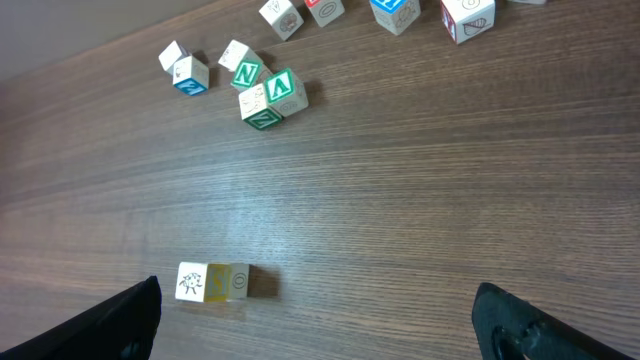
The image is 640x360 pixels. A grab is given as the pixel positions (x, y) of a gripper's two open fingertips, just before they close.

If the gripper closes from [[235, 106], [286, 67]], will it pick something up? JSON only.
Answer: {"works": true}

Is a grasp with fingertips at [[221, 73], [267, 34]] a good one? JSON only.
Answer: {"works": false, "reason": "slips"}

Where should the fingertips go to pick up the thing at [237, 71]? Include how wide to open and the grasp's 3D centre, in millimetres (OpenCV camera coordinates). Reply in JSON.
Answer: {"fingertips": [[220, 91], [279, 49]], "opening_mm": 84, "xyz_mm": [-76, -122, 363]}

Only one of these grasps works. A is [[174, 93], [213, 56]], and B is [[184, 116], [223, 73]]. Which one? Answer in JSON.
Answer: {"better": "A", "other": "slips"}

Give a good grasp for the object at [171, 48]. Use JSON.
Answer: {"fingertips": [[172, 89], [206, 54]]}

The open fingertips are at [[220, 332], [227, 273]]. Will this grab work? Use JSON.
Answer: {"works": false, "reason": "finger_hits_object"}

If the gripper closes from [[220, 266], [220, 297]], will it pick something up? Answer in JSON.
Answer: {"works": false, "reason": "finger_hits_object"}

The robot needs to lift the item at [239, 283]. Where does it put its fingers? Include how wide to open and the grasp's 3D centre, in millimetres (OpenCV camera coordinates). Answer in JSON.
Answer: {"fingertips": [[213, 321], [221, 241]], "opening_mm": 67, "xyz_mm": [-87, 89, 284]}

